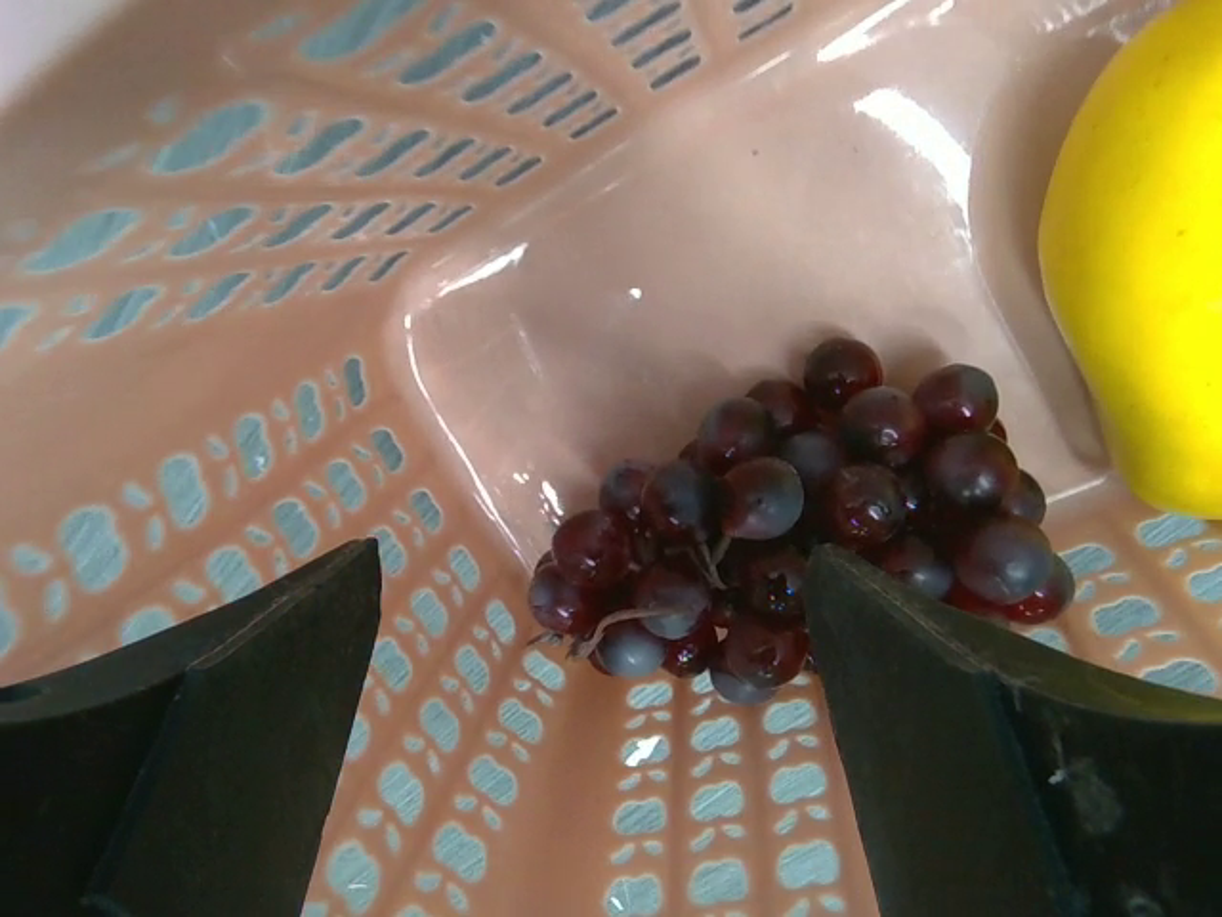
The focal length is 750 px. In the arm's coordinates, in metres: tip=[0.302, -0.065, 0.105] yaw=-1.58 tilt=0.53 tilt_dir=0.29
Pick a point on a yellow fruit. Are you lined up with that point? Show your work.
Yellow fruit: pixel (1131, 224)
Where the gripper would land: (643, 421)
Error right in the picture ≈ 0.103 m
Error up in the picture ≈ 0.062 m
Picture right, in the arm's axes = (cos(yaw), sin(yaw)) = (cos(-1.58), sin(-1.58)) = (-0.009, -1.000)
Picture up, in the arm's axes = (-sin(yaw), cos(yaw)) = (1.000, -0.009)
Move = error right × picture right + error up × picture up = 0.103 × (-0.009, -1.000) + 0.062 × (1.000, -0.009) = (0.061, -0.104) m
New position = tip + move = (0.302, -0.065) + (0.061, -0.104) = (0.363, -0.169) m
Distance to move = √(0.061² + (-0.104)²) = 0.121 m
Lined up (within 0.02 m)? 0.121 ≥ 0.02, so no
